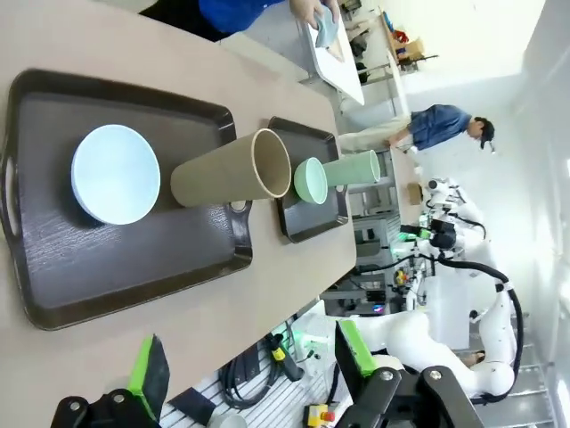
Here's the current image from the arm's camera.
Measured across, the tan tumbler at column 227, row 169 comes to 7 cm.
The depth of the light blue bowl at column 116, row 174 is 35 cm.
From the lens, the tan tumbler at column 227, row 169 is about 38 cm away.
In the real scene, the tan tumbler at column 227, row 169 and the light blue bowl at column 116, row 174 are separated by 14 cm, point to point.
